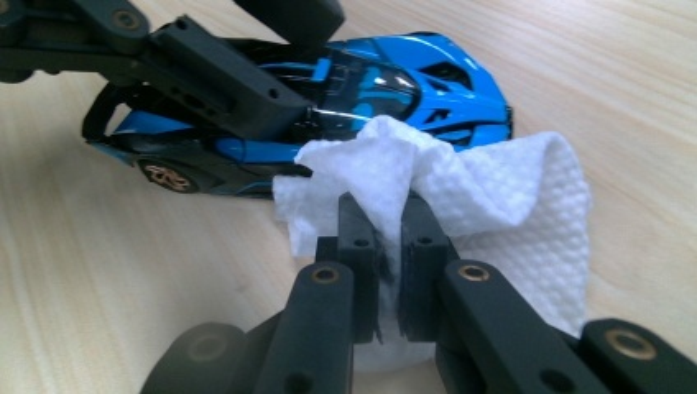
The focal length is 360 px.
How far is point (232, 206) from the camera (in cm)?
13.6
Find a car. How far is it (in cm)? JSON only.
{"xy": [408, 77], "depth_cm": 12.4}
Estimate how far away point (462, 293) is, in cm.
6.0
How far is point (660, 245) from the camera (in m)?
0.10
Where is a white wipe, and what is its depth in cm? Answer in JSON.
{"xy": [503, 191], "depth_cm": 7.9}
